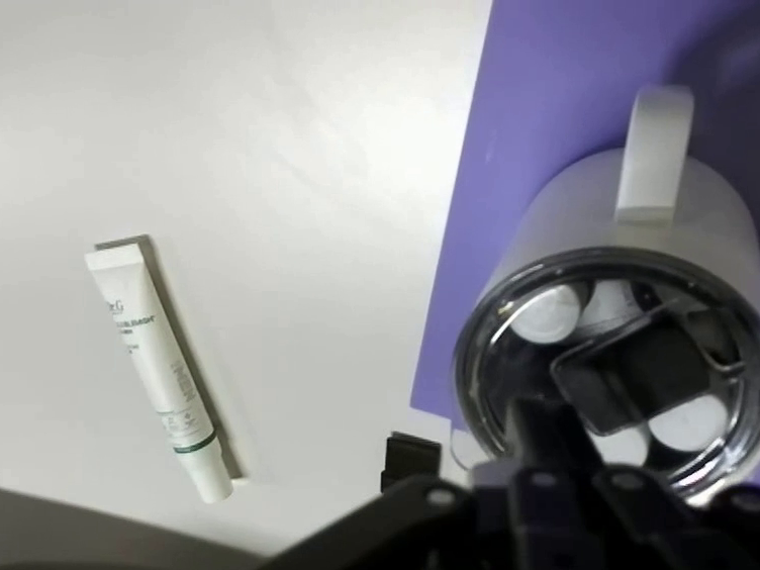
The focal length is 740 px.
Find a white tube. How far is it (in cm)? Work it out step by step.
Location: (117, 264)
Edges: (110, 248), (224, 497)
Span in the image = sqrt((224 - 110)**2 + (497 - 248)**2) = 274 px
Physical span ~ 14.2 cm
Distance from the camera = focal length * physical span / span in the image = 740 * 14.2 / 274 = 38.4 cm
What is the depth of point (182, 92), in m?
0.303
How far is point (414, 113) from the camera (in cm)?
27.7
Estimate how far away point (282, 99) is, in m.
0.291
